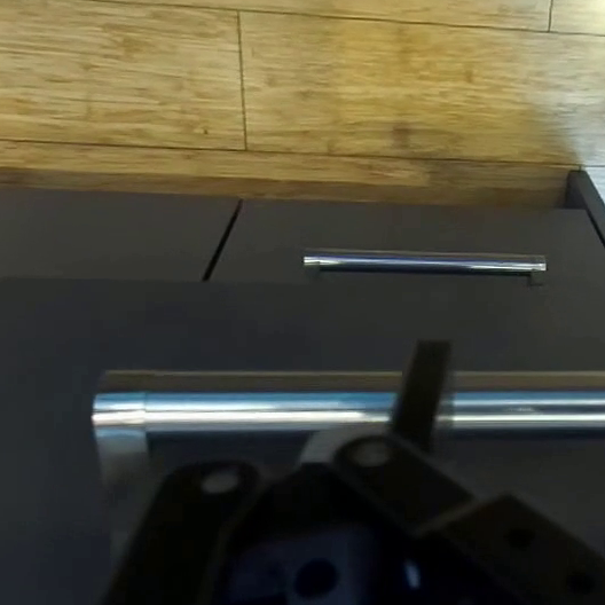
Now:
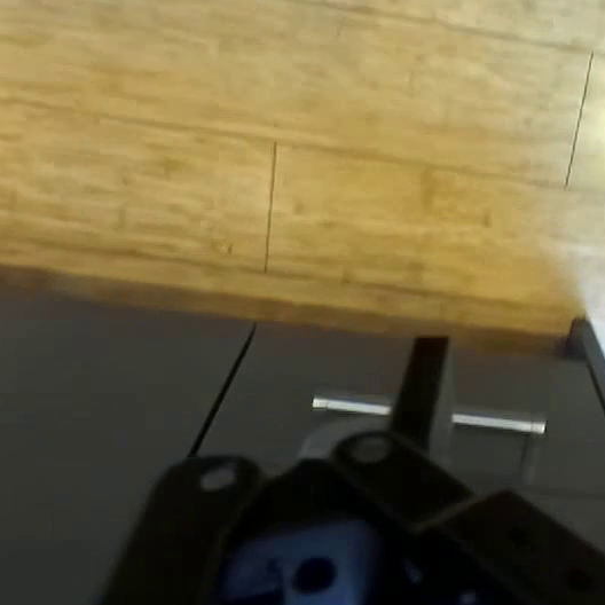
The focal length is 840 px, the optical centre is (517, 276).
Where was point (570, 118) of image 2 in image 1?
out of view
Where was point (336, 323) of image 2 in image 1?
[326, 200]
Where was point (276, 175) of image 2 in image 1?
[243, 47]
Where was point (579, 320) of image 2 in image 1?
[575, 171]
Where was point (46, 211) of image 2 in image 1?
[9, 107]
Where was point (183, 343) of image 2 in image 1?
[168, 225]
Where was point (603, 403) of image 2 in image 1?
out of view
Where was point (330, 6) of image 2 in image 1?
out of view
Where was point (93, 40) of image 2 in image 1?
out of view
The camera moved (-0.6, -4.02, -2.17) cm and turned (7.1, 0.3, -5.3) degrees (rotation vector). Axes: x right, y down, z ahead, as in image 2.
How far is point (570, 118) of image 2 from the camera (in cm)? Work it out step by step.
Match in image 1: out of view, so can't triangulate
Depth ≈ 83.3 cm
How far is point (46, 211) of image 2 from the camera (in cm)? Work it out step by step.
Match in image 1: (9, 107)
Lens distortion: small
Without the rotation = (9, 107) rotated by (-7.1, -0.3, 5.3) degrees = (26, 167)
Shift in y = 167 - 211 = -44 px
Pixels from centre = 167 - 276 = -109 px
Depth = (focal length · move down - pixels from centre · move ahead) / shift = (840 · (-4.02) - (-109) · (-2.17)) / (-44) = (-3376.8 - 236.53) / (-44) = -3613.33 / (-44) = 82.1 cm
